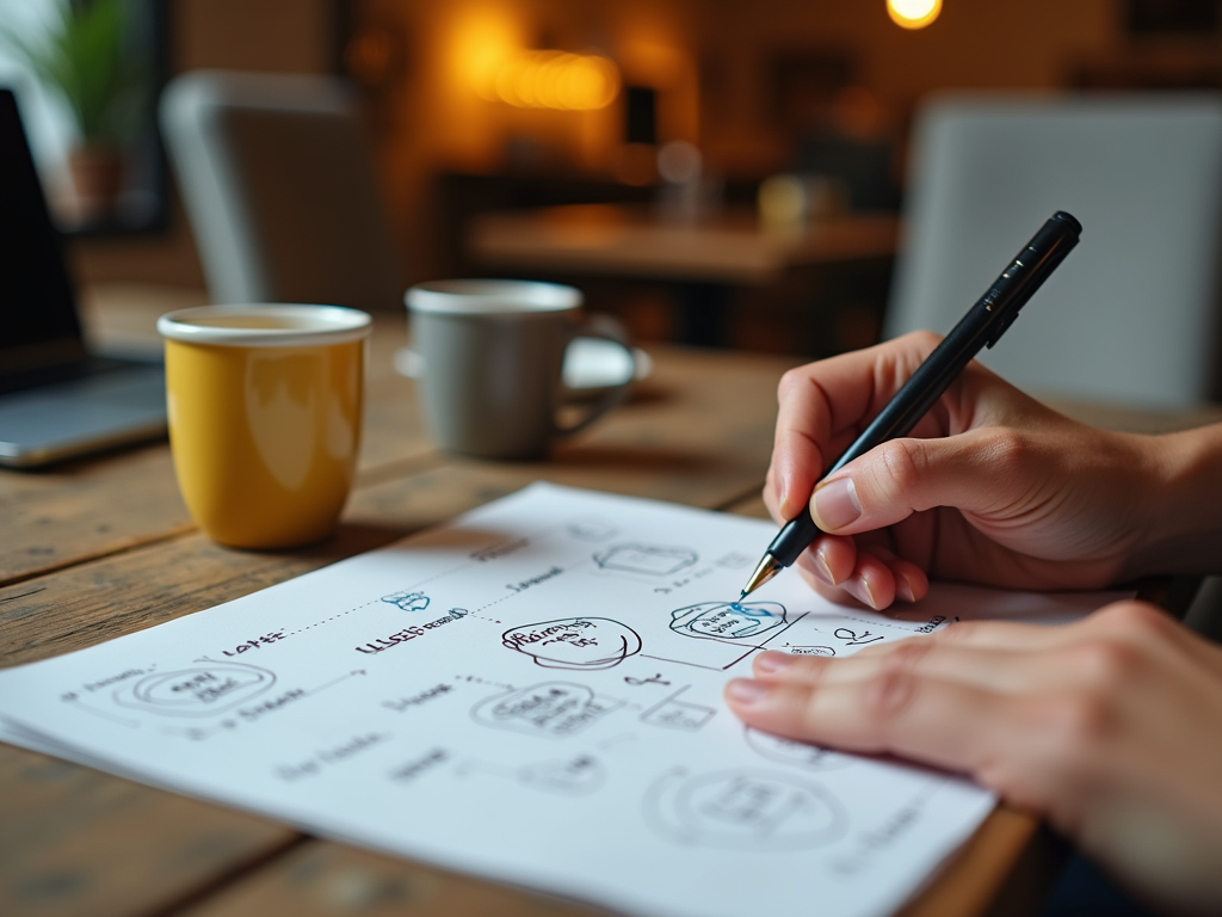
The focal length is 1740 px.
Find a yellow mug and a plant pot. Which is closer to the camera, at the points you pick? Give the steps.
Yellow mug: at (264, 416), depth ≈ 70.3 cm
Plant pot: at (97, 179), depth ≈ 275.4 cm
Depths: 70.3 < 275.4
Answer: yellow mug
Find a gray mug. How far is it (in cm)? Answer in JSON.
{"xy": [501, 363], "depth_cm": 86.4}
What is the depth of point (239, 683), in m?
0.58
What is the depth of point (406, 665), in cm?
59.8
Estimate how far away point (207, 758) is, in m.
0.54
